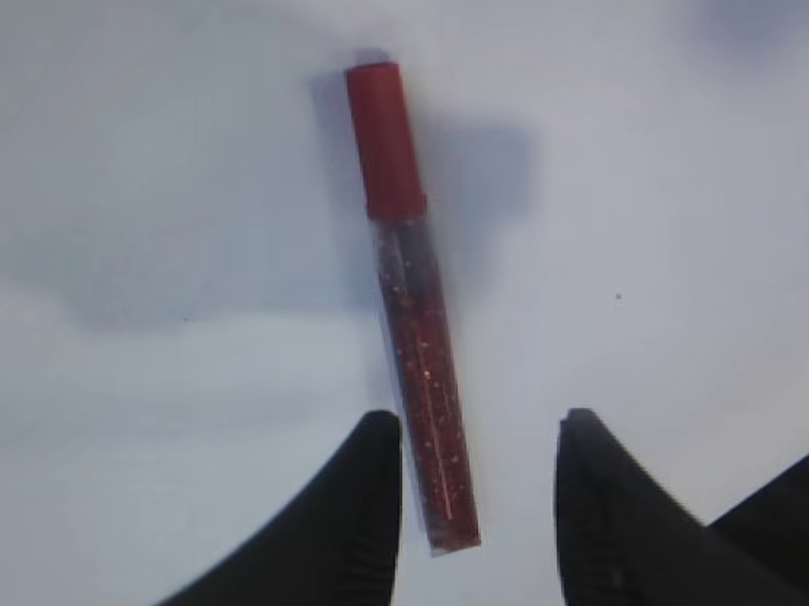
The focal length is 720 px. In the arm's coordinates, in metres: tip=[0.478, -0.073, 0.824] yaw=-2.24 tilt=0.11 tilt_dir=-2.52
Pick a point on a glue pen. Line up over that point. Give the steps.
Glue pen: at (413, 319)
Spot straight below the gripper: (454, 315)
Gap right in the picture ≈ -0.010 m
Gap up in the picture ≈ 0.001 m
Picture right, in the arm's axes = (cos(yaw), sin(yaw)) = (cos(-2.24), sin(-2.24)) = (-0.620, -0.784)
Picture up, in the arm's axes = (-sin(yaw), cos(yaw)) = (0.784, -0.620)
Move = gap right × picture right + gap up × picture up = -0.010 × (-0.620, -0.784) + 0.001 × (0.784, -0.620) = (0.007, 0.007) m
New position = tip + move = (0.478, -0.073) + (0.007, 0.007) = (0.485, -0.066) m
Distance to move = √(0.007² + 0.007²) = 0.010 m
Already lined up (within 0.02 m)? 0.010 < 0.02, so yes
